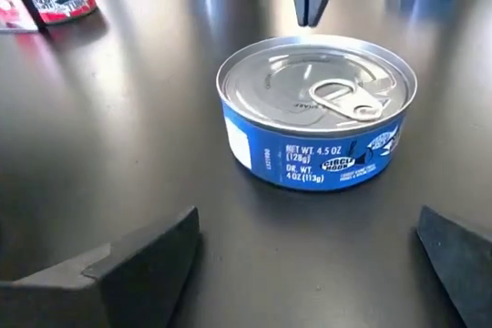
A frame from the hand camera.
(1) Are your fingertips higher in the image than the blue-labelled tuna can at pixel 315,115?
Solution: No.
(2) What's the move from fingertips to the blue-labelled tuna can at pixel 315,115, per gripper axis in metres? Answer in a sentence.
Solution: In the tool frame, the blue-labelled tuna can at pixel 315,115 is offset from the fingertips by 0.002 m right, 0.035 m up and 0.016 m forward.
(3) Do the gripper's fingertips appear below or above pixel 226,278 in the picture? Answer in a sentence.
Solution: The gripper's fingertips appear above pixel 226,278 in the picture.
